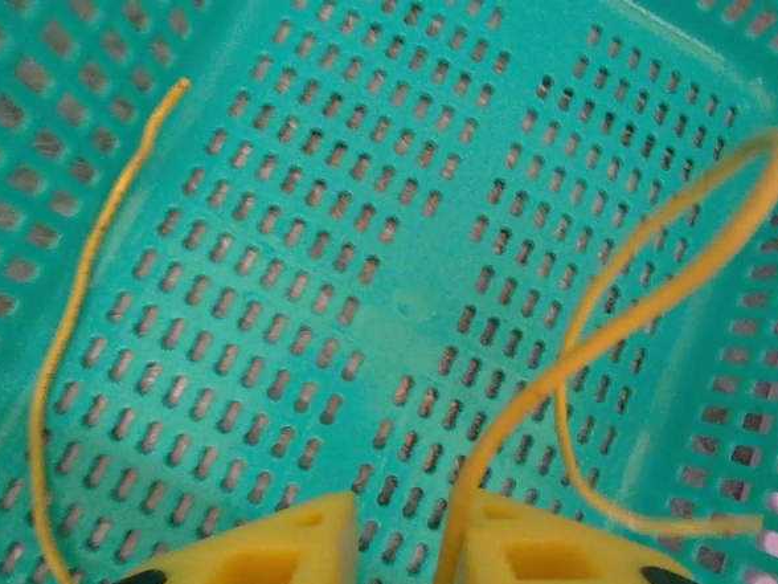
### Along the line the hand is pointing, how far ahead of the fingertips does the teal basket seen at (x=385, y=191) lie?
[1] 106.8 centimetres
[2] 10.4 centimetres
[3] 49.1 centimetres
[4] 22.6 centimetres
2

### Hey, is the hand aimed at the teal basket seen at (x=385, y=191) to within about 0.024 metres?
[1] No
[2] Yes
1

